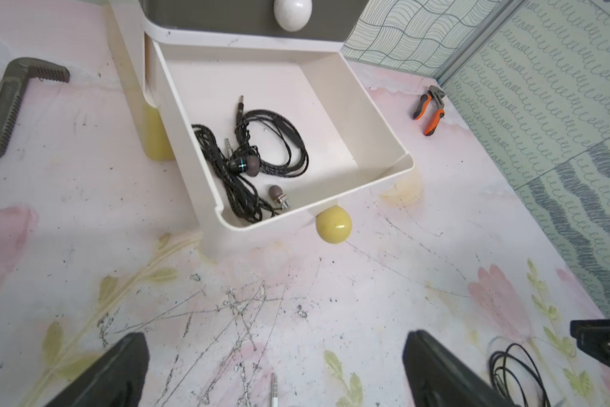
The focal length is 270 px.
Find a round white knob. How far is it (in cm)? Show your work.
Location: (293, 5)
Endpoints: (273, 6), (312, 6)
Size in pixels = 312 - 273 = 39 px
Real size ≈ 2.8 cm
Distance from the camera = focal length * real size / size in pixels = 270 * 2.8 / 39 = 19.4 cm
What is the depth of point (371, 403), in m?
0.260
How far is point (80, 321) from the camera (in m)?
0.210
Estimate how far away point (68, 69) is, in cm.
31.9
